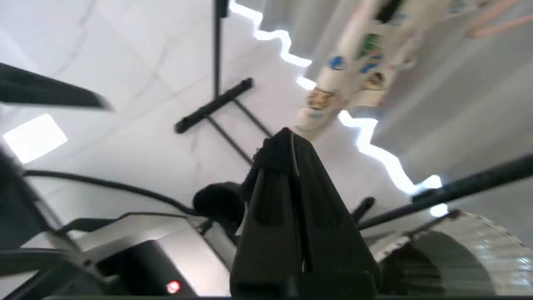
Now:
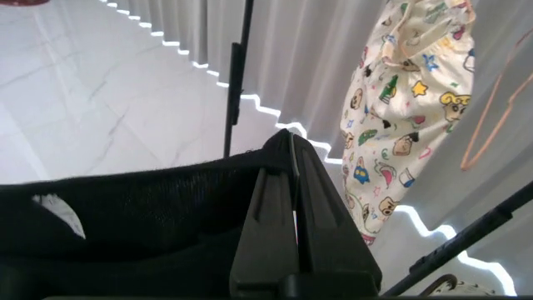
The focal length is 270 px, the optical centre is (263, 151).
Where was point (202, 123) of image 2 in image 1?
[191, 13]
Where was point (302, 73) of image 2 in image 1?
out of view
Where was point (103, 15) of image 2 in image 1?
out of view
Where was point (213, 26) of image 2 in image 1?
out of view
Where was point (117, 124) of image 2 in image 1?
[88, 13]
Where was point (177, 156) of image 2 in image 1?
[164, 54]
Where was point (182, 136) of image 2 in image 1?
[168, 29]
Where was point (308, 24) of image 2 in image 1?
out of view
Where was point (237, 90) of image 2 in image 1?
out of view
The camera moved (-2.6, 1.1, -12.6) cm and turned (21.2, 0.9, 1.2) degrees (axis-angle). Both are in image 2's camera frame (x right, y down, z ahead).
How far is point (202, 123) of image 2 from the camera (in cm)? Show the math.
In image 1: (191, 13)
Lens distortion: small
Without the rotation = (191, 13) rotated by (-21.2, -0.9, -1.2) degrees = (193, 124)
Shift in x = 193 - 202 = -9 px, too small to triangulate
Estimated depth ≈ 156.2 cm
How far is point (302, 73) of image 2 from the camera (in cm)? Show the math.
In image 1: out of view, so can't triangulate
Estimated depth ≈ 127.5 cm
